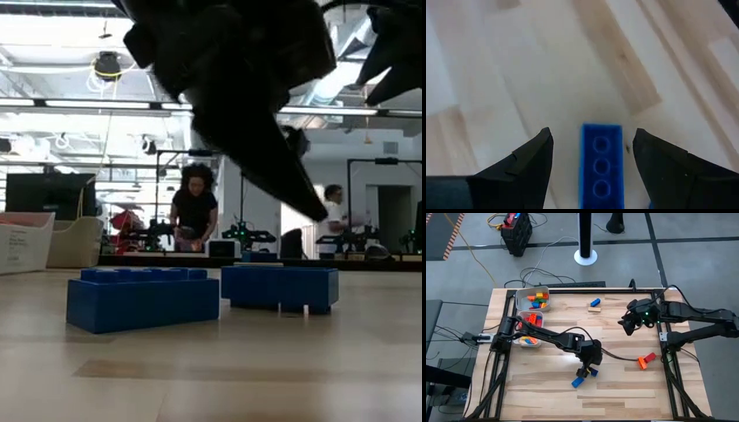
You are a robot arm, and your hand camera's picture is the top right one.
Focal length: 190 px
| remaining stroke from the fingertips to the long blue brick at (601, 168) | 2.5 cm |
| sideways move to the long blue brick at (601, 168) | 1.1 cm right |
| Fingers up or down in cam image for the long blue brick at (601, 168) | Down |
